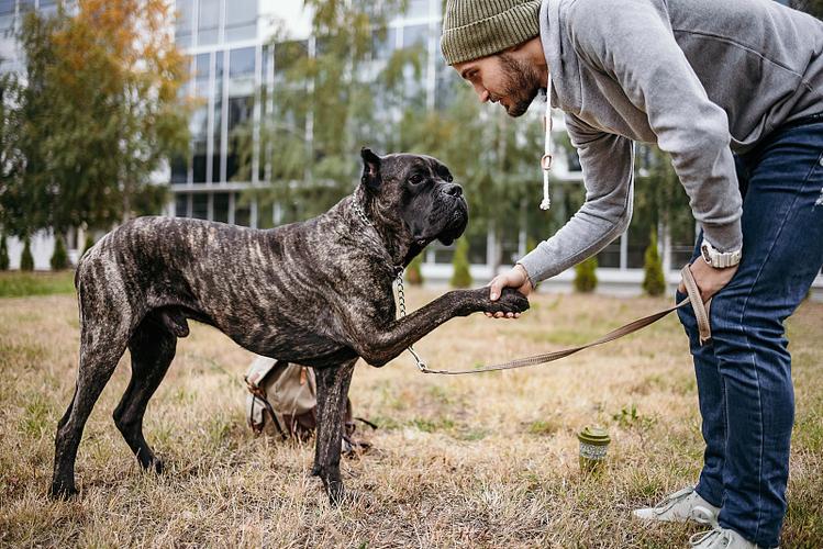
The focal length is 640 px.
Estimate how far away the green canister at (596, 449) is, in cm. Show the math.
Endpoints: (589, 427), (589, 471)
Actual span ~ 21.2 cm
Span in the image = 471 - 427 = 44 px
Depth = focal length * actual span / span in the image = 640 * 21.2 / 44 = 308.4 cm
